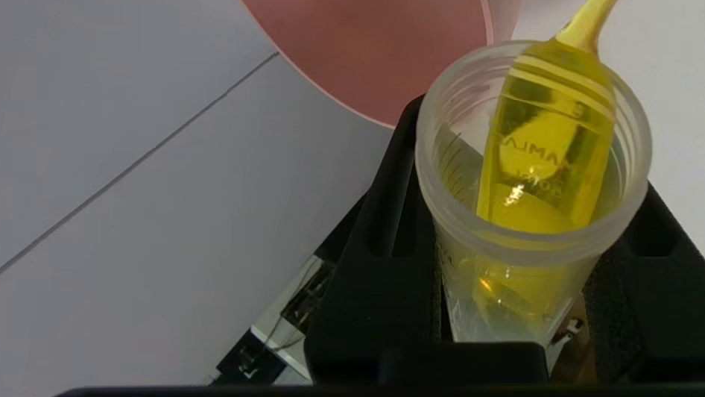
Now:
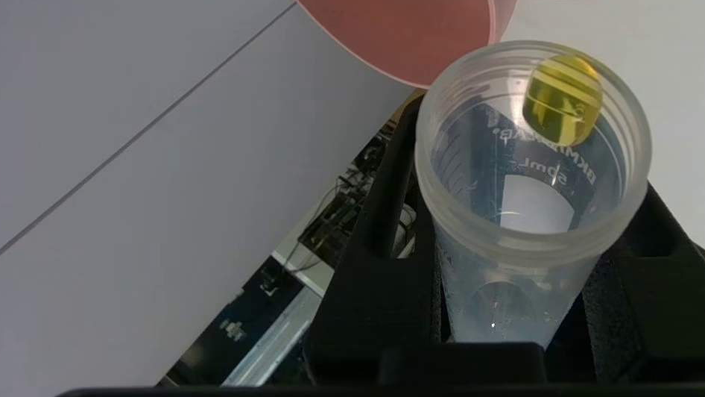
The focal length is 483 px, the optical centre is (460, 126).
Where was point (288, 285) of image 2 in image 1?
[269, 365]
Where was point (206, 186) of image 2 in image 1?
[170, 256]
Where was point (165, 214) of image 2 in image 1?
[119, 291]
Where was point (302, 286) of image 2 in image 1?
[284, 366]
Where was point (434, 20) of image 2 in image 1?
[421, 59]
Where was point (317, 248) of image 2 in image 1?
[300, 322]
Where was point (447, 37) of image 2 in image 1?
[436, 76]
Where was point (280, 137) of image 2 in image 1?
[256, 200]
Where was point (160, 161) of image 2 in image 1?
[116, 229]
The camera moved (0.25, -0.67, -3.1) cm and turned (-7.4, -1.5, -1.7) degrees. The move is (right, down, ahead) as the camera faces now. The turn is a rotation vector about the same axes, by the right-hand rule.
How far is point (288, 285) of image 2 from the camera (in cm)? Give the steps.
In image 1: (269, 365)
Lens distortion: small
Corrected for the turn = (269, 365) rotated by (7.4, 1.5, 1.7) degrees = (287, 285)
Disparity in x = 287 − 288 = -1 px, too small to triangulate
Estimated depth ≈ 251.7 cm
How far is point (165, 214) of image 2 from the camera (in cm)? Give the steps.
In image 1: (119, 291)
Lens distortion: small
Corrected for the turn = (119, 291) rotated by (7.4, 1.5, 1.7) degrees = (145, 212)
Disparity in x = 145 − 165 = -20 px
Pixels from centre = 145 − 460 = -315 px
Depth = (focal length × move right − pixels from centre × move ahead) / disparity = (483 × 0.25 − (-315) × (-3.1)) / (-20) = (120.75 − 976.5) / (-20) = -855.75 / (-20) = 42.8 cm
